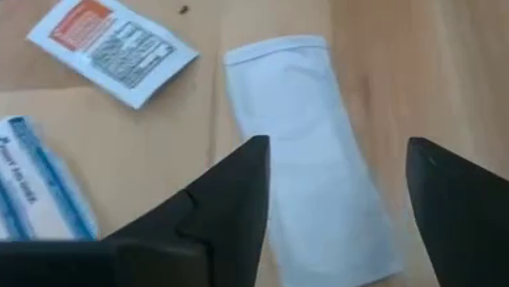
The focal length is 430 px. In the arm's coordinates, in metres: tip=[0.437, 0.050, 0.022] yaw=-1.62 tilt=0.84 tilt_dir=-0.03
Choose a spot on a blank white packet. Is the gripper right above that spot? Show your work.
Blank white packet: at (305, 157)
Where the gripper would land: (335, 182)
Error right in the image ≈ -0.009 m
Error up in the image ≈ 0.008 m
Image right, in the arm's axes = (cos(yaw), sin(yaw)) = (cos(-1.62), sin(-1.62)) = (-0.049, -0.999)
Image up, in the arm's axes = (-sin(yaw), cos(yaw)) = (0.999, -0.049)
Move = error right × image right + error up × image up = -0.009 × (-0.049, -0.999) + 0.008 × (0.999, -0.049) = (0.008, 0.009) m
Goal = tip + move = (0.437, 0.050) + (0.008, 0.009) = (0.445, 0.059) m
Length of the move = √(0.008² + 0.009²) = 0.012 m
Lined up (within 0.02 m)? 0.012 < 0.02, so yes
